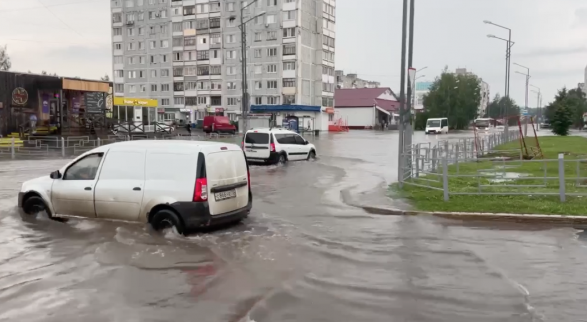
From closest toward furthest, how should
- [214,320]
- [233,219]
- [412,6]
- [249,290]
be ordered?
1. [214,320]
2. [249,290]
3. [233,219]
4. [412,6]

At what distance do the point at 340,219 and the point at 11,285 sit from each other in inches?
239

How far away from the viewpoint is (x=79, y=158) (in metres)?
9.73

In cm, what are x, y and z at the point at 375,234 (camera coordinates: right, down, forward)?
(143, 128, 937)

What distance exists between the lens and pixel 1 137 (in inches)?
1441

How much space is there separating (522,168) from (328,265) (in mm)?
14136

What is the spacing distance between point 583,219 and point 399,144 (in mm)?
6758

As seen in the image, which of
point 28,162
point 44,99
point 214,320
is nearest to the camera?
point 214,320

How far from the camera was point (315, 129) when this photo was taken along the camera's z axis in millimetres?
72188

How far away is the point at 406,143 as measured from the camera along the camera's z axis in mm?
16812

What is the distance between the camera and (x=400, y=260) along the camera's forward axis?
7.57 m

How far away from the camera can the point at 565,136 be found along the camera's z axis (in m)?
47.0

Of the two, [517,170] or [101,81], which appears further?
[101,81]

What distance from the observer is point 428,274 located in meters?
6.84

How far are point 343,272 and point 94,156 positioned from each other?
518cm

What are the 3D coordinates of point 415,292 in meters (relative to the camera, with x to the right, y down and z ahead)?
(1.38, 1.49, 6.09)

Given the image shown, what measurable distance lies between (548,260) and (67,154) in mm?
26390

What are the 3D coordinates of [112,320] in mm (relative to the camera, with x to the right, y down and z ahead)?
(-1761, 1553, 5227)

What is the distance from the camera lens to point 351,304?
5727 millimetres

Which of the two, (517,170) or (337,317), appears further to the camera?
(517,170)

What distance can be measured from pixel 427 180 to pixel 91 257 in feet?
33.4

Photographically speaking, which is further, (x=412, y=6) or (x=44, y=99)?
(x=44, y=99)

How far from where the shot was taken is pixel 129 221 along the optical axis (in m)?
9.13
